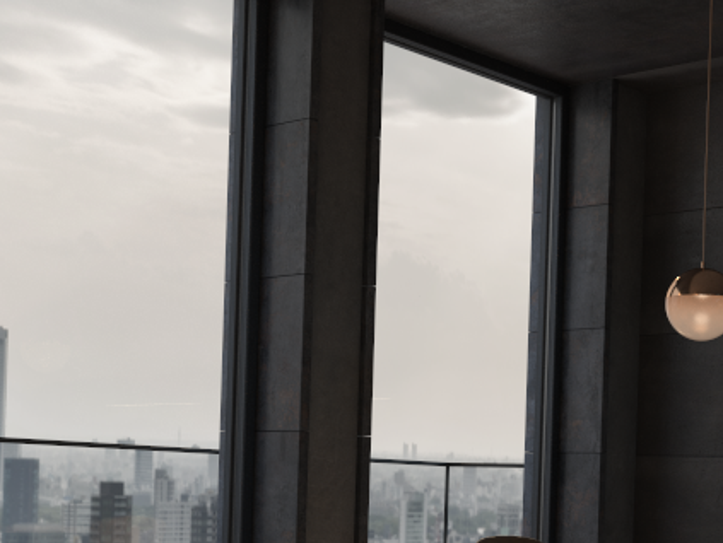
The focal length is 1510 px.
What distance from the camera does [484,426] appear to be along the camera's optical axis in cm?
700

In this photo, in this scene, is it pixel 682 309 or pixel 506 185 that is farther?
pixel 506 185

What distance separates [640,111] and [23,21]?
3.26 m

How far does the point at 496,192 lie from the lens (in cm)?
718

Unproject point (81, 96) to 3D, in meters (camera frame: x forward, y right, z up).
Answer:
(5.64, -0.97, 0.60)

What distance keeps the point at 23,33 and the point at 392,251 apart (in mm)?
1861

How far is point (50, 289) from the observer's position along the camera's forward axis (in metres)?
5.47

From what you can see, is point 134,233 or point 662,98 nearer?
point 134,233

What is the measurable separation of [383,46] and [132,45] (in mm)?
1039

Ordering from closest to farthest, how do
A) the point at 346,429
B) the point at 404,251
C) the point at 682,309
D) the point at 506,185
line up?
the point at 682,309, the point at 346,429, the point at 404,251, the point at 506,185

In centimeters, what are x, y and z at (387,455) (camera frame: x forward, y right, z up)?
(654, 11, -79)

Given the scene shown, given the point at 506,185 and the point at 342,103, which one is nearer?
the point at 342,103

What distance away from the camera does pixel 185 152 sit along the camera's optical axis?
5937 millimetres

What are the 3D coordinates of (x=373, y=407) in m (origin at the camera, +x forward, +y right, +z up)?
(6.51, 0.05, -0.58)

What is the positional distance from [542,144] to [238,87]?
187 cm

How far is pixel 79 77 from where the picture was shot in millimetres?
5643

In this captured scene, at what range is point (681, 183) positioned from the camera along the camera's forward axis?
7.40m

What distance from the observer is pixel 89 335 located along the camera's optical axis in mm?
5565

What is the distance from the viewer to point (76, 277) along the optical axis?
5.55 metres

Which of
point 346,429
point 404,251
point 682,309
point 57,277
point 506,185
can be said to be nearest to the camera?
point 682,309

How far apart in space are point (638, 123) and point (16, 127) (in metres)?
3.30

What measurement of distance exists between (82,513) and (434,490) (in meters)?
1.82

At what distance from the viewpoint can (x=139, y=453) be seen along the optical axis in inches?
223
